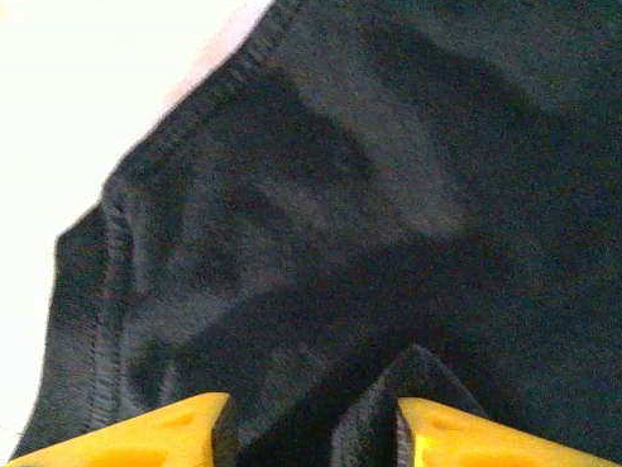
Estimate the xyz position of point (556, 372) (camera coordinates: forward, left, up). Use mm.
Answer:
(128, -64, -36)

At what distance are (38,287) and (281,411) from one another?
87 mm

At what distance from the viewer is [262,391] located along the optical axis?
0.435ft

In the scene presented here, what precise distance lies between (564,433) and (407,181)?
7.7cm

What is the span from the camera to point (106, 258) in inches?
5.66

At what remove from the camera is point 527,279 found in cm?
12.6

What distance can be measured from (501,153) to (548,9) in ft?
0.125

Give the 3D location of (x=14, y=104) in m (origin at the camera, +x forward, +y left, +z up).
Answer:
(0.156, 0.094, 0.041)

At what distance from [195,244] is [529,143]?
93mm

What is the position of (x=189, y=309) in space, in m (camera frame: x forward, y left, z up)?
(0.139, 0.034, -0.021)

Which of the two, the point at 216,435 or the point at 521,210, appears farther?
the point at 521,210

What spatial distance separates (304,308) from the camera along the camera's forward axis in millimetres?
134

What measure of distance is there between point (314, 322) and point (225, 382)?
3.0cm

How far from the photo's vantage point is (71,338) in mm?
145

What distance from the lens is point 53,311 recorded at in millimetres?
146

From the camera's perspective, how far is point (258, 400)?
13.3 centimetres

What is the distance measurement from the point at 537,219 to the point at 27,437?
0.524ft

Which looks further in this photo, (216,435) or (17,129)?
(17,129)

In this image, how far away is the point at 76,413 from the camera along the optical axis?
0.145m

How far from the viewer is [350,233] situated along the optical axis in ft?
0.438
